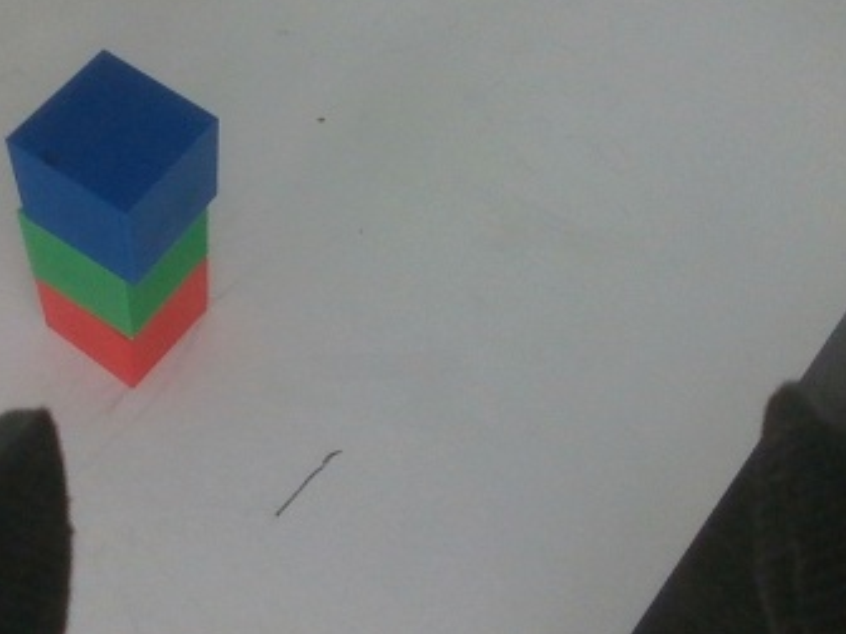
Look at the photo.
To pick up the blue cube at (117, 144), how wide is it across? about 6.8 centimetres
